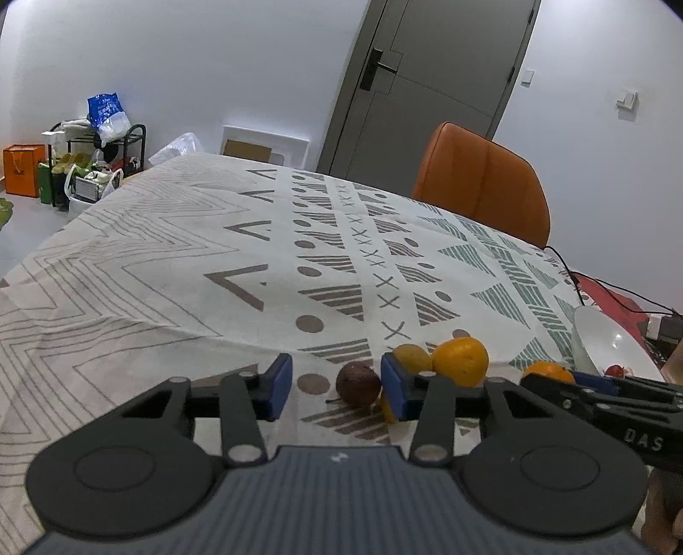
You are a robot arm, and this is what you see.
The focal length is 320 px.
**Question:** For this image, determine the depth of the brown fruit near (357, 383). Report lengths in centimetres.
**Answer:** 15.8

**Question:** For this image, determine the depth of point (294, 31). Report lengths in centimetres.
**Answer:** 117.0

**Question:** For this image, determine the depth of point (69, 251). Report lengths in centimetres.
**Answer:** 17.8

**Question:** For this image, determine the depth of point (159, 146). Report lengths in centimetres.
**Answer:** 143.1

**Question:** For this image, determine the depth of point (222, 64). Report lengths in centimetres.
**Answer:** 123.2

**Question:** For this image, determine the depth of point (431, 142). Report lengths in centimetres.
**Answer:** 66.4

